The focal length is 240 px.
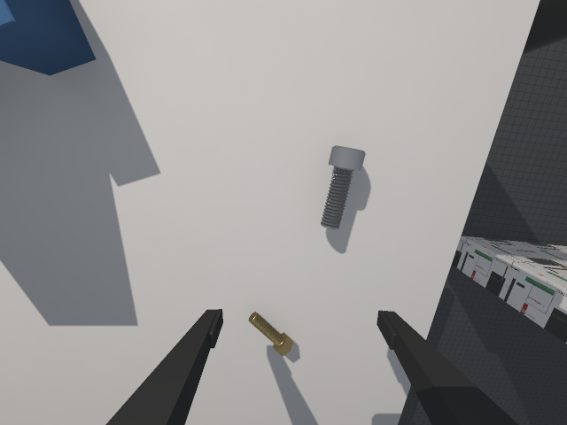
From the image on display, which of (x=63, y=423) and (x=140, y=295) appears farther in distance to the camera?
(x=63, y=423)

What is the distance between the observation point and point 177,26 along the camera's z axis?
12.2 centimetres

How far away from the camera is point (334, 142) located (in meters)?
0.139

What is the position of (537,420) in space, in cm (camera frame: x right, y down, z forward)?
(140.3, 114.8, 130.8)

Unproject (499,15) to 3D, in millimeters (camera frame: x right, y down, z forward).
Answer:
(113, -103, 123)

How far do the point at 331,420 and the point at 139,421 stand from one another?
195 millimetres

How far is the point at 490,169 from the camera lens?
36.34 inches

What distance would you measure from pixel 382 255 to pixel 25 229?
233 millimetres

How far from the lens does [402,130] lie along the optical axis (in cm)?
13.8

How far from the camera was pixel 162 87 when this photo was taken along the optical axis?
130 millimetres

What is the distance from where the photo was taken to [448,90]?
13.3 cm

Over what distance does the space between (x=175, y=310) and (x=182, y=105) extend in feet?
0.448

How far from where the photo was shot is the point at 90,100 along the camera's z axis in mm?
131

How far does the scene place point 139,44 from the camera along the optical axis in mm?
124

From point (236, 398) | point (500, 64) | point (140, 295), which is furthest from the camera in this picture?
point (236, 398)

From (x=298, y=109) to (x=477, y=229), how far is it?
118.2 cm

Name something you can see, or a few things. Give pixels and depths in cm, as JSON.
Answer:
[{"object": "bolt", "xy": [340, 182], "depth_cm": 13.3}]

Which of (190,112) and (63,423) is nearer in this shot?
(190,112)
